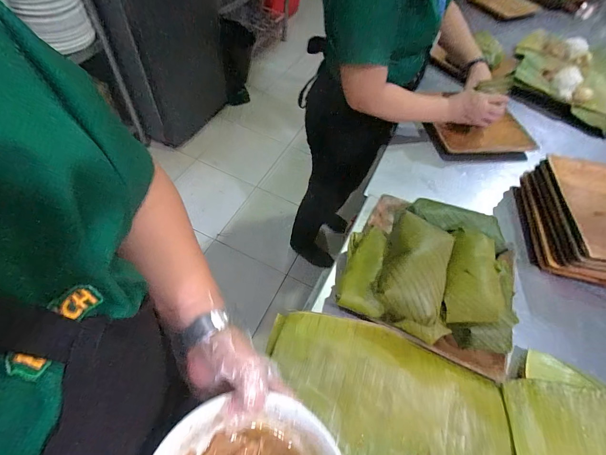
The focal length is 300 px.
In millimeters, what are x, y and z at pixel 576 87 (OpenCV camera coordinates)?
(876, -447, 966)

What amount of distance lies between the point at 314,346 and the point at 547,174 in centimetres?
60.6

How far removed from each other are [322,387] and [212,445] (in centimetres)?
16.0

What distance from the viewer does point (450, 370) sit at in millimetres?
419

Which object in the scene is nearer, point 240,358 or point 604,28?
point 240,358

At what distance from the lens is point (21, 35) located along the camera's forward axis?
156mm

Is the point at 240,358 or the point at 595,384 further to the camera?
the point at 595,384

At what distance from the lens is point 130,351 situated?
0.954 ft

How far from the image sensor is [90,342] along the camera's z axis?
0.28 metres

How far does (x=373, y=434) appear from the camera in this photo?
0.38m

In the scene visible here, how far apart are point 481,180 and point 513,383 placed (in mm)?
442

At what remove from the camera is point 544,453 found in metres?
0.39

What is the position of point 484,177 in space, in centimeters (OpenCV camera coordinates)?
(42.2, -11.6, 70.2)

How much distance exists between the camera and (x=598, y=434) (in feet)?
1.36

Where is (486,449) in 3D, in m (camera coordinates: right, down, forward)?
(0.230, 0.277, 0.377)

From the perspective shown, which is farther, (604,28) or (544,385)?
(604,28)

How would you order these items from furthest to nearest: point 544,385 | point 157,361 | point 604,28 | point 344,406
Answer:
point 604,28 → point 544,385 → point 344,406 → point 157,361

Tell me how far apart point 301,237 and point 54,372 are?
1.38 m

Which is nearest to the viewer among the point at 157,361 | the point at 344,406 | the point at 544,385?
the point at 157,361

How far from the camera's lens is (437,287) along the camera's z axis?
400 mm

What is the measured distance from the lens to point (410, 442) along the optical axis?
378 mm

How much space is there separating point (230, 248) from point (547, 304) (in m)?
1.31

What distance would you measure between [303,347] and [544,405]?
1.136 ft
